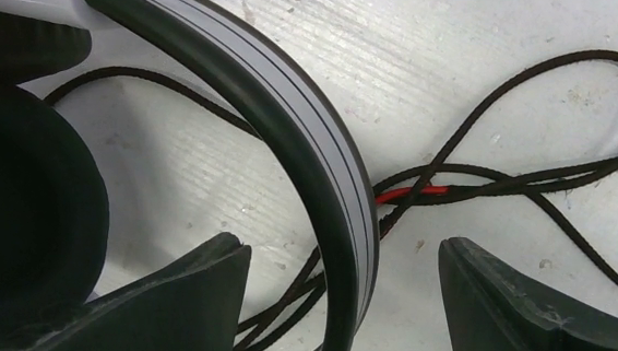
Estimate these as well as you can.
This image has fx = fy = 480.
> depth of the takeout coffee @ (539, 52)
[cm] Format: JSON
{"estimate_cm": null}
> Estimate the distance that separates the spot at (497, 65) and the spot at (598, 300). [cm] Format: JSON
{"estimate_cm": 12.7}
> How far does the black-and-white headband @ (300, 153) lie from the point of view of this shot? [cm] Format: JSON
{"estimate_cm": 10.1}
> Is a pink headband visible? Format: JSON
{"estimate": false}
